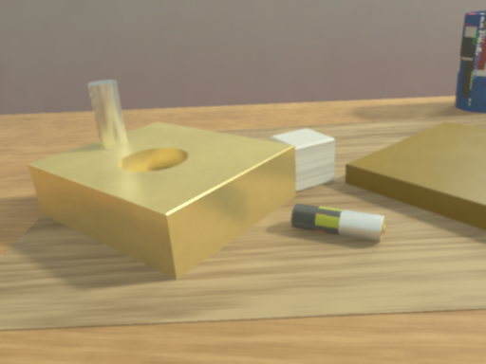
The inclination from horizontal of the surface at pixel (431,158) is 0°.
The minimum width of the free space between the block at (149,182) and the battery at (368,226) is 0.8 inches.
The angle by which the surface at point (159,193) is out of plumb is 90°.
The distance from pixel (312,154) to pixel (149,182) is 4.6 inches.
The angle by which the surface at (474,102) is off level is 87°.
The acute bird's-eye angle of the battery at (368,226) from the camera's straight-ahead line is 63°.
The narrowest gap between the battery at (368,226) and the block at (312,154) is 1.5 inches.
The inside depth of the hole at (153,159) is 0.6 inches.
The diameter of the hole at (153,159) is 1.7 inches.
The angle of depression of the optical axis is 23°.
